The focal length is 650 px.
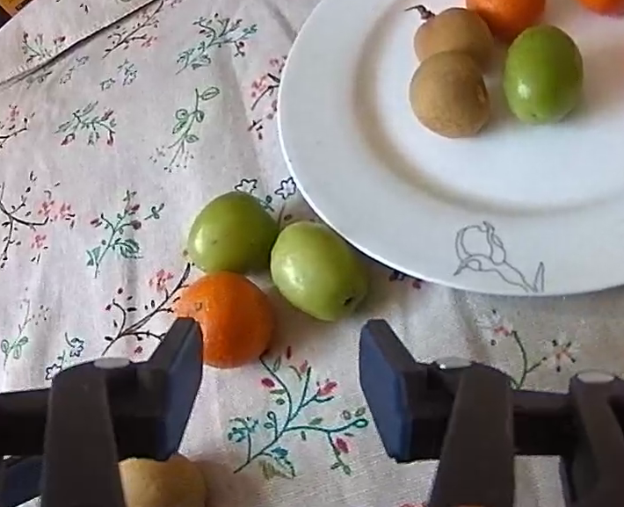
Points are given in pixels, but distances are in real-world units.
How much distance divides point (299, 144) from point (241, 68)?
85mm

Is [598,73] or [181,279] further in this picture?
[181,279]

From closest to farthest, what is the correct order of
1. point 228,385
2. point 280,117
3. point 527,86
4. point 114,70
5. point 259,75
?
point 527,86
point 228,385
point 280,117
point 259,75
point 114,70

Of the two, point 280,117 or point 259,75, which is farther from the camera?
point 259,75

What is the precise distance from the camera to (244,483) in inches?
7.95

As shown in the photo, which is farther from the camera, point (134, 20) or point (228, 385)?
point (134, 20)

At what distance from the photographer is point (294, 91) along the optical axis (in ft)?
0.839

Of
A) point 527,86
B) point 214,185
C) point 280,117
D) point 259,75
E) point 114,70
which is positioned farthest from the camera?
point 114,70

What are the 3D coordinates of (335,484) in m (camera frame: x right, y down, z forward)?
(0.008, 0.070, 0.189)

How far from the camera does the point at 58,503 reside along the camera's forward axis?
0.062m

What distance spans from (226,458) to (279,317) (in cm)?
5.2

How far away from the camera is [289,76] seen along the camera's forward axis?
260 millimetres

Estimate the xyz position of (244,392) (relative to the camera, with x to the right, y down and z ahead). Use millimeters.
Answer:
(-22, 48, 220)

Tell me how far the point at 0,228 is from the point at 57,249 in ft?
0.183

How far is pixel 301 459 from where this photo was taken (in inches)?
7.79

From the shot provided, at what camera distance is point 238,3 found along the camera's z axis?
0.335 meters

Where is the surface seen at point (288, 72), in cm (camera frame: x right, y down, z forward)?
(-0.9, -7.4, 26.2)

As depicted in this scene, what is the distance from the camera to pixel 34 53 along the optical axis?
1.308 feet

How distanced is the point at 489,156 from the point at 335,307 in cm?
7.4

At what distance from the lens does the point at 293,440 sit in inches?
7.96

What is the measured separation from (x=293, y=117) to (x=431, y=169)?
59 millimetres

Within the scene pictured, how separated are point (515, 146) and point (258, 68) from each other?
13.4cm

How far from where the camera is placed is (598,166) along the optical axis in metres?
0.198
